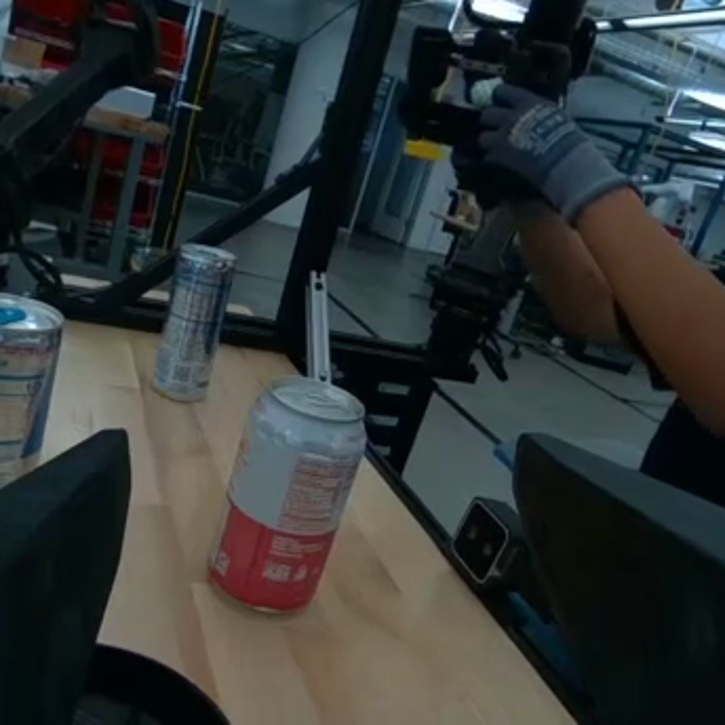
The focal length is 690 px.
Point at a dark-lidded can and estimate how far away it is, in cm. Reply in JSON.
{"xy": [203, 279], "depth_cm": 60.0}
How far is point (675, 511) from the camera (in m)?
0.077
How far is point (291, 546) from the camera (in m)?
0.361
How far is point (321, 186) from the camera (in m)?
0.787
